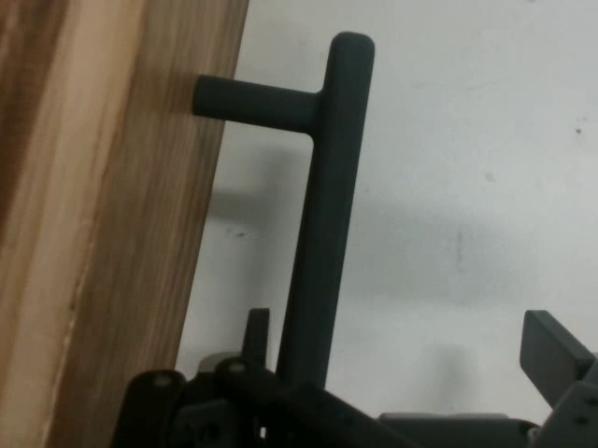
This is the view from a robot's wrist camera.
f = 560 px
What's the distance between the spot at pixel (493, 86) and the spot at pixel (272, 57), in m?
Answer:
About 0.102 meters
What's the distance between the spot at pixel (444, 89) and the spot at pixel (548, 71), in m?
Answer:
About 0.047 meters
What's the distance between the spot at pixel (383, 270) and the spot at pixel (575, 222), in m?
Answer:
About 0.084 meters
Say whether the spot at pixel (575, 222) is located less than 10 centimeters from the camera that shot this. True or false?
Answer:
False
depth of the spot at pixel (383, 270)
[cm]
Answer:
About 24.4 centimeters
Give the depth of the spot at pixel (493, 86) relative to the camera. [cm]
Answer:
About 25.7 centimeters
